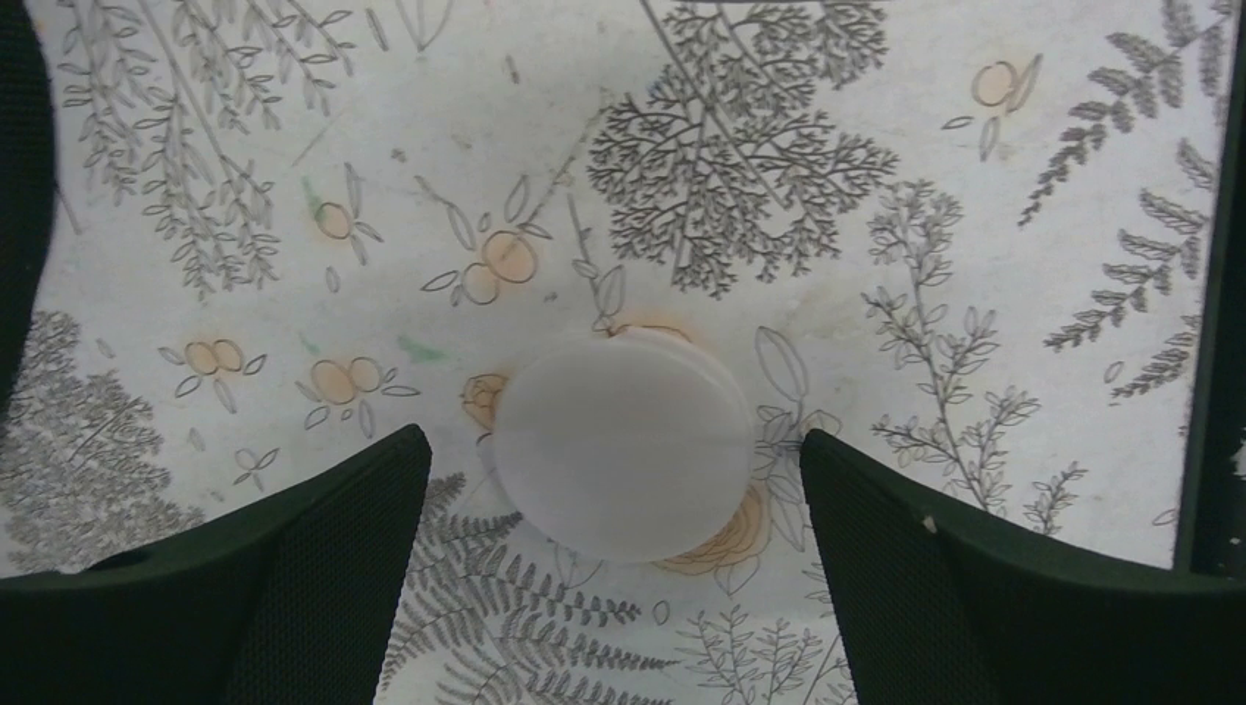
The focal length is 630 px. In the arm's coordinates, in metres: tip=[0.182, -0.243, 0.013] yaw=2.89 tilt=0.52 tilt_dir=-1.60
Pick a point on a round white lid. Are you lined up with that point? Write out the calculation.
Round white lid: pixel (625, 425)
Going straight down, the gripper lands at: (621, 424)
Offset right in the picture ≈ 0.001 m
Offset up in the picture ≈ 0.000 m
Picture right, in the arm's axes = (cos(yaw), sin(yaw)) = (cos(2.89), sin(2.89)) = (-0.969, 0.249)
Picture up, in the arm's axes = (-sin(yaw), cos(yaw)) = (-0.249, -0.969)
Move = offset right * picture right + offset up * picture up = 0.001 * (-0.969, 0.249) + 0.000 * (-0.249, -0.969) = (-0.001, 0.000) m
Goal = tip + move = (0.182, -0.243) + (-0.001, 0.000) = (0.181, -0.243) m
Length of the move = sqrt((-0.001)^2 + 0.000^2) = 0.001 m
Lined up (within 0.02 m)? 0.001 < 0.02, so yes
